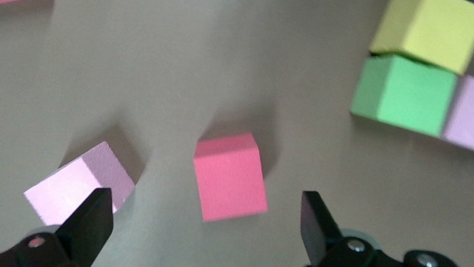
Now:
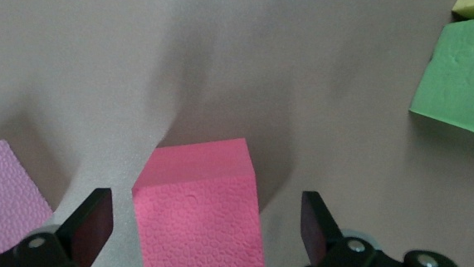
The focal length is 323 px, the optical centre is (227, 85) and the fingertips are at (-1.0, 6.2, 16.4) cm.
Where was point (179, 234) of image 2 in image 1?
[219, 182]
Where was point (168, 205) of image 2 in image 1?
[213, 167]
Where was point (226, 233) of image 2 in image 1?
[244, 182]
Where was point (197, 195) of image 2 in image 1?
[228, 161]
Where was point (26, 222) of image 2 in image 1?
[120, 191]
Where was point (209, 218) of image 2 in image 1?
[235, 173]
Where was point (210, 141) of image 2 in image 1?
[230, 136]
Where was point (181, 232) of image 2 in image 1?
[220, 181]
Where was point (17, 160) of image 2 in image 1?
[113, 153]
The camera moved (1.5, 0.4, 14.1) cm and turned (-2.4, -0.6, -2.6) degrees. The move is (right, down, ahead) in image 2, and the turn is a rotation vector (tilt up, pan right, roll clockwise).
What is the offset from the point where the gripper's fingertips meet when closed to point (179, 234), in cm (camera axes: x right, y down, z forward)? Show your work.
In image 1: (219, 182)
Lens distortion: small
With the camera's turn undone = (219, 182) rotated by (2.4, 0.6, 2.6) degrees = (218, 167)
Shift in y = 167 - 234 = -67 px
Pixels from centre = 167 - 85 = 82 px
Depth = (focal length * move down - pixels from centre * move ahead) / shift = (323 * 0.4 - 82 * 14.1) / (-67) = (129.2 - 1156.2) / (-67) = -1027 / (-67) = 15.3 cm
Right of the camera = (x - centre x) * depth / focal length = (179 - 227) * 15.3 / 323 = -2.3 cm
Down from the camera = (y - centre y) * depth / focal length = (234 - 85) * 15.3 / 323 = 7.1 cm
From the fingertips = (right, down, depth) - fingertips = (-2.3, 7.1, 15.3) - (-1.0, 6.2, 16.4) = (-1.3, 0.9, -1.1) cm
Would the fingertips close on that exact spot? yes
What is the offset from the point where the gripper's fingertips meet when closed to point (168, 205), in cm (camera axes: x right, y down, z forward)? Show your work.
In image 1: (213, 167)
Lens distortion: small
With the camera's turn undone = (213, 167) rotated by (2.4, 0.6, 2.6) degrees = (213, 152)
Shift in y = 152 - 205 = -53 px
Pixels from centre = 152 - 85 = 67 px
Depth = (focal length * move down - pixels from centre * move ahead) / shift = (323 * 0.4 - 67 * 14.1) / (-53) = (129.2 - 944.7) / (-53) = -815.5 / (-53) = 15.4 cm
Right of the camera = (x - centre x) * depth / focal length = (168 - 227) * 15.4 / 323 = -2.8 cm
Down from the camera = (y - centre y) * depth / focal length = (205 - 85) * 15.4 / 323 = 5.7 cm
From the fingertips = (right, down, depth) - fingertips = (-2.8, 5.7, 15.4) - (-1.0, 6.2, 16.4) = (-1.8, -0.5, -1.0) cm
Would the fingertips close on that exact spot? yes
